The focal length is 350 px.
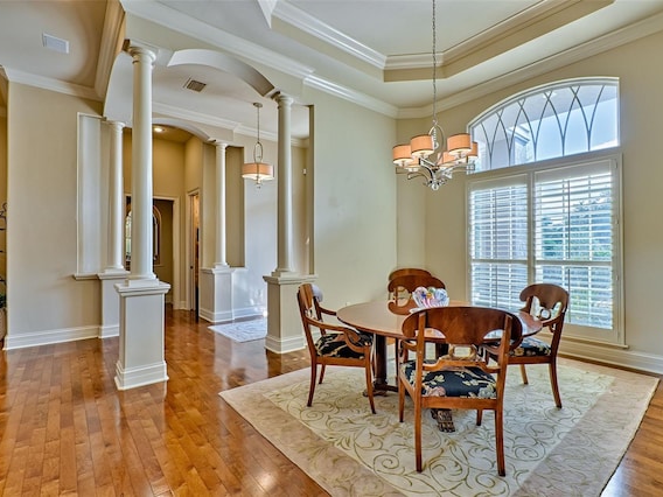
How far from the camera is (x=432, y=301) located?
8.93 feet

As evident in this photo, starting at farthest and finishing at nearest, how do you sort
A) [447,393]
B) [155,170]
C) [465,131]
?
[155,170]
[465,131]
[447,393]

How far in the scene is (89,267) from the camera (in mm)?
4902

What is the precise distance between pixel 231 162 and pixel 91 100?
2.21 m

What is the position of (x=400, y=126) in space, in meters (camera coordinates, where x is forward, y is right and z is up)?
(5.52, 1.09, 1.91)

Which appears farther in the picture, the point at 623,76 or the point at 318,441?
the point at 623,76

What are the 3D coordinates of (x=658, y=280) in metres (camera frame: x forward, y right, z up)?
(3.31, 3.12, -0.31)

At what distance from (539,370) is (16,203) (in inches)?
244

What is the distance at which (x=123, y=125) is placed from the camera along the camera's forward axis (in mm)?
5126

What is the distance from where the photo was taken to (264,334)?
4931 mm

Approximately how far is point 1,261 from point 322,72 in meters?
5.29

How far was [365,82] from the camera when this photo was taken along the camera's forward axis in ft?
15.2

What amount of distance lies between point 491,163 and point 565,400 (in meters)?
3.03

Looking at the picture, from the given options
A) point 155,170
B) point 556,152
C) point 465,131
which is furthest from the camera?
point 155,170

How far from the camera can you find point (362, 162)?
16.6 feet

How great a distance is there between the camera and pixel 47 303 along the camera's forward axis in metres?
4.56

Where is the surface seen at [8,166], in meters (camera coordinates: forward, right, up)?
(4.31, -3.88, 0.99)

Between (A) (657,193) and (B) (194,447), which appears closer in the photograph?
(B) (194,447)

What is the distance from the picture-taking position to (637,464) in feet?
6.30

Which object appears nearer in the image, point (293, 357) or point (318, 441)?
point (318, 441)

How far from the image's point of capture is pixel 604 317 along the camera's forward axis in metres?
3.66

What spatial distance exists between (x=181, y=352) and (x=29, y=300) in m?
2.14

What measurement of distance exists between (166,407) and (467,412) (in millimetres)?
2229
